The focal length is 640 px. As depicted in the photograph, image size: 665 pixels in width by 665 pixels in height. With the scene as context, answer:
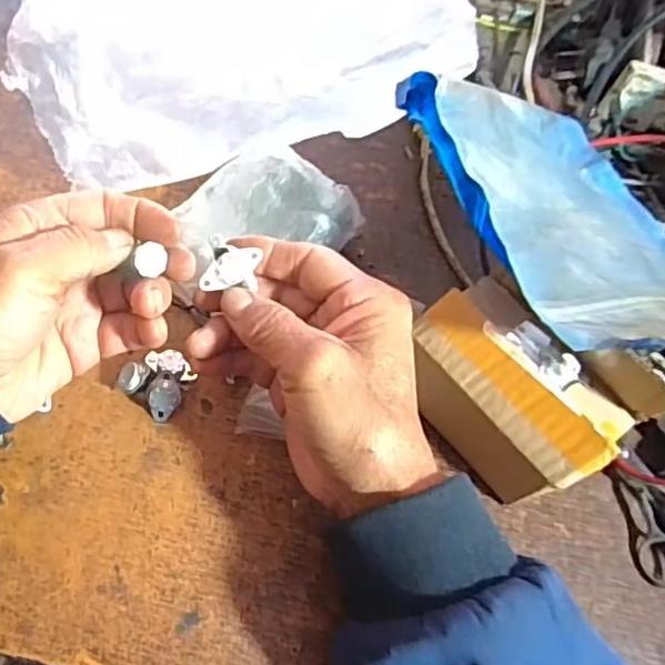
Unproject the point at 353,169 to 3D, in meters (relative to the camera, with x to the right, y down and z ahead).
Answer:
(0.008, -0.116, 0.496)

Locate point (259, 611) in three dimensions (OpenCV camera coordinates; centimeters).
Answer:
(-3.8, 14.3, 31.6)

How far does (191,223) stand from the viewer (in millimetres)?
416

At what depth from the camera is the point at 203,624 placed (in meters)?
0.304

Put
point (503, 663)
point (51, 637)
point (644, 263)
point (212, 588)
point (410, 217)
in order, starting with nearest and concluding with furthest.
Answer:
point (503, 663)
point (51, 637)
point (212, 588)
point (644, 263)
point (410, 217)

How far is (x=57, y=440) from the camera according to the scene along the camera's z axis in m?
0.330

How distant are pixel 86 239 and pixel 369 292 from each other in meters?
0.131

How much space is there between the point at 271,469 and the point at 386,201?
0.222m

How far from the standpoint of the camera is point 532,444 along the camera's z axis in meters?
0.349

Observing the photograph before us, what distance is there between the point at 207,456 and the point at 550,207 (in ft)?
0.802

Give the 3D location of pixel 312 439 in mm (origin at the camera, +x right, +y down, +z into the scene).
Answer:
(-11, 47, 285)

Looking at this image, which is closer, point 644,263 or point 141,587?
point 141,587

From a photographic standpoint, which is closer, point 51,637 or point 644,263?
point 51,637

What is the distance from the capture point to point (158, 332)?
29.2 cm

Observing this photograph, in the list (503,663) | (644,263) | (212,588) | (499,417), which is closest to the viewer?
(503,663)

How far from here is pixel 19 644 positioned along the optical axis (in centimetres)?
27.3

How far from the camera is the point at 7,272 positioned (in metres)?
0.243

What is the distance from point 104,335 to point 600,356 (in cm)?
25.4

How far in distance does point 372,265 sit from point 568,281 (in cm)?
12.6

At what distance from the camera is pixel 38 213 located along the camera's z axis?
27.6cm

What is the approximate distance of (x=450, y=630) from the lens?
10.01 inches

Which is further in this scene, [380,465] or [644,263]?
[644,263]

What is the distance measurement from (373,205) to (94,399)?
0.242 meters
